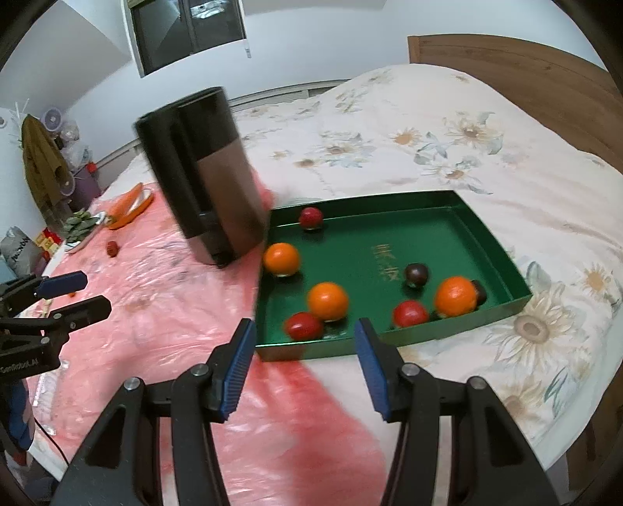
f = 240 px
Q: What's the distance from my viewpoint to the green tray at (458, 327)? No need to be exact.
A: About 190 mm
